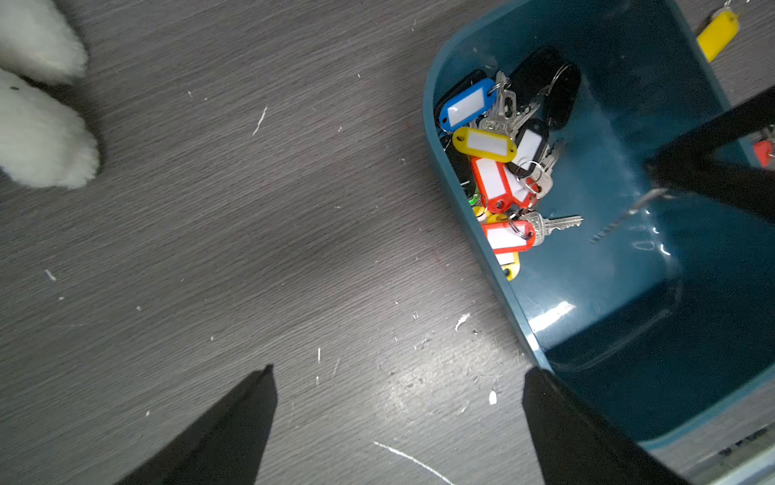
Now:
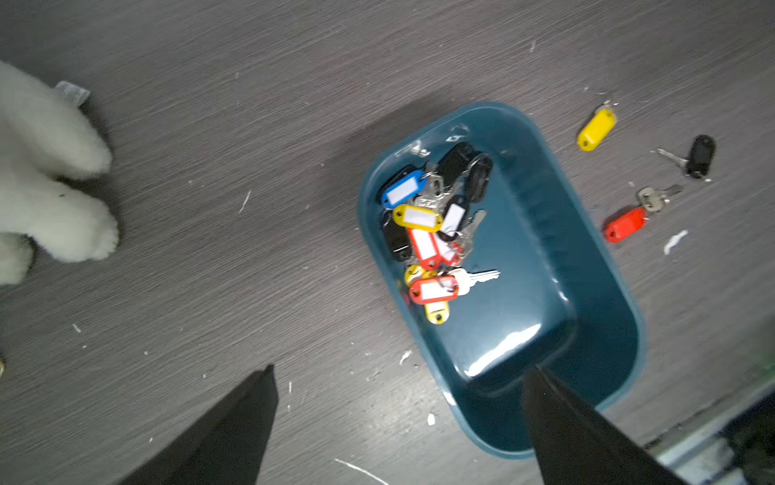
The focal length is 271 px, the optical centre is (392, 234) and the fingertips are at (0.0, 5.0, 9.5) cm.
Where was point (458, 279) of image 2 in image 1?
[533, 224]
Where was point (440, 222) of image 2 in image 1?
[513, 151]
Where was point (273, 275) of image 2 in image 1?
[297, 216]
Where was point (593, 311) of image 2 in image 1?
[706, 268]
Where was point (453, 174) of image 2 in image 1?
[532, 89]
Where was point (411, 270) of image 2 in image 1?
[474, 211]
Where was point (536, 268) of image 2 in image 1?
[630, 213]
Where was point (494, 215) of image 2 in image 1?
[579, 146]
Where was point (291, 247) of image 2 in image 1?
[319, 180]
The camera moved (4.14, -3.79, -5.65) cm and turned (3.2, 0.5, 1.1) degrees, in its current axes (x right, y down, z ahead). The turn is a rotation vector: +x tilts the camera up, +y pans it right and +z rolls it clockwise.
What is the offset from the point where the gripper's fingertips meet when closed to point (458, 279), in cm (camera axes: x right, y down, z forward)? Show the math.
Same point in image 1: (533, 224)
Lens distortion: small
Without the rotation = (533, 224) rotated by (-3.2, -0.5, -1.1) degrees = (530, 236)
Disparity in x = 530 - 458 = 72 px
Pixels from centre = 530 - 392 = 138 px
Depth = (focal length * move right - pixels from centre * move ahead) / disparity = (271 * 4.14 - 138 * (-5.65)) / 72 = (1121.94 - (-779.7)) / 72 = 1901.64 / 72 = 26.4 cm
Right of the camera ~ 6.4 cm
Down from the camera ~ 4.1 cm
Offset = (right, down, depth) - fingertips = (6.4, 4.1, 26.4) - (0.0, 5.0, 9.5) = (6.4, -0.9, 16.9) cm
Is that point where the fingertips would close? no
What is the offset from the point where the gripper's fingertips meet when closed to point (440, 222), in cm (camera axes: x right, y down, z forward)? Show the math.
Same point in image 1: (513, 151)
Lens distortion: small
Without the rotation = (513, 151) rotated by (-3.2, -0.5, -1.1) degrees = (507, 165)
Disparity in x = 507 - 440 = 67 px
Pixels from centre = 507 - 392 = 115 px
Depth = (focal length * move right - pixels from centre * move ahead) / disparity = (271 * 4.14 - 115 * (-5.65)) / 67 = (1121.94 - (-649.75)) / 67 = 1771.69 / 67 = 26.4 cm
Right of the camera = (x - centre x) * depth / focal length = (440 - 392) * 26.4 / 271 = 4.7 cm
Down from the camera = (y - centre y) * depth / focal length = (222 - 234) * 26.4 / 271 = -1.2 cm
Offset = (right, down, depth) - fingertips = (4.7, -1.2, 26.4) - (0.0, 5.0, 9.5) = (4.7, -6.2, 16.9) cm
Is that point where the fingertips would close? no
